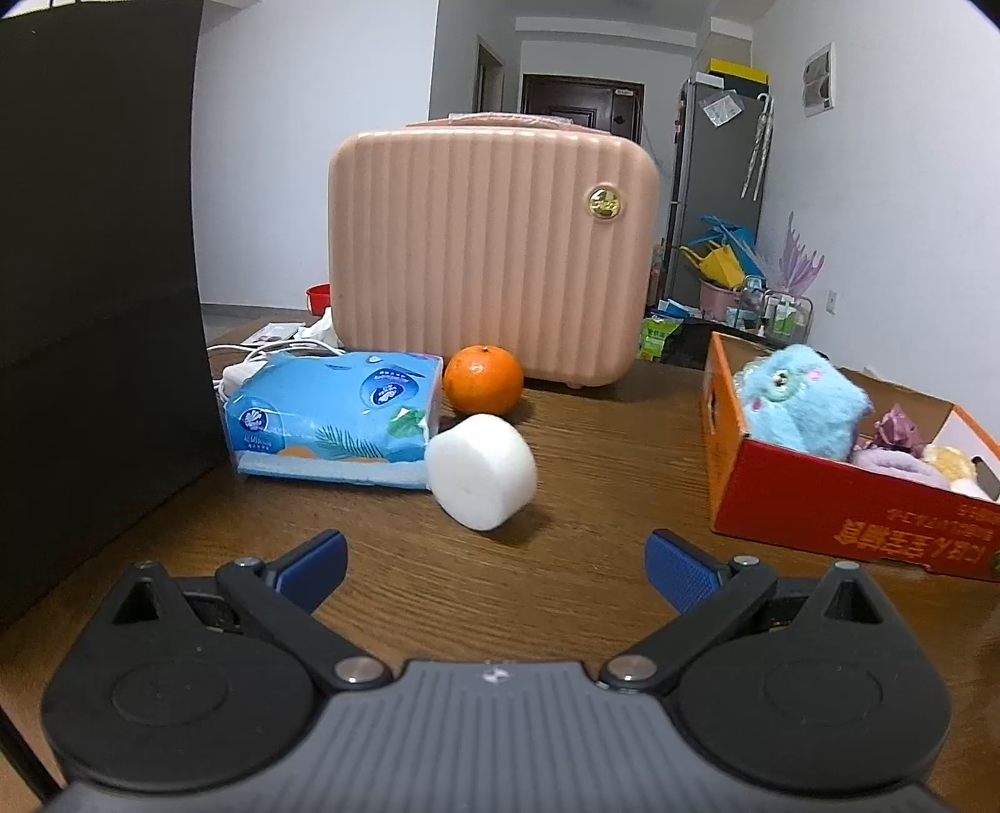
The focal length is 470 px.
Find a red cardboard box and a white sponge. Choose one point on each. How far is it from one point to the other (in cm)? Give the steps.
Red cardboard box: pixel (775, 495), depth ≈ 23.8 cm
White sponge: pixel (480, 464), depth ≈ 24.0 cm
Difference across the image ≈ 17.4 cm
Depth difference = 24.0 - 23.8 = 0.2 cm
Straight-line distance = sqrt(difference across the image^2 + depth difference^2) = sqrt(17.4^2 + 0.2^2) = 17.4 cm
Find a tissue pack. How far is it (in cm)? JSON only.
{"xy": [352, 416], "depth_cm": 27.2}
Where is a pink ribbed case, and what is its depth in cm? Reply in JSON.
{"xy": [467, 232], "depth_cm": 37.9}
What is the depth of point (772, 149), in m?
2.08
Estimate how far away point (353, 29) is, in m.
1.95
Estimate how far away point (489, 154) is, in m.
0.34
